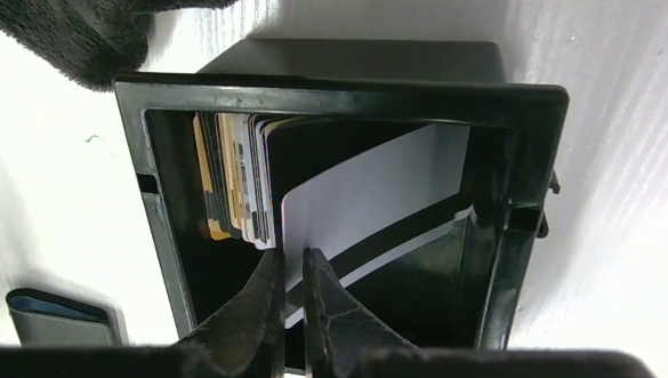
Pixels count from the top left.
| point-to-point distance pixel [457, 65]–pixel [410, 300] (centimeters) | 11.6 |
| point-to-point distance pixel [659, 226]–pixel [326, 16] (centimeters) | 16.1 |
| point-to-point distance pixel [624, 131]–pixel [524, 312] (centimeters) | 10.0 |
| pixel [457, 65]-pixel [624, 131] closer to camera | pixel [457, 65] |
| pixel [522, 168] camera distance (centimeters) | 12.4 |
| pixel [326, 16] depth estimate (centimeters) | 19.4 |
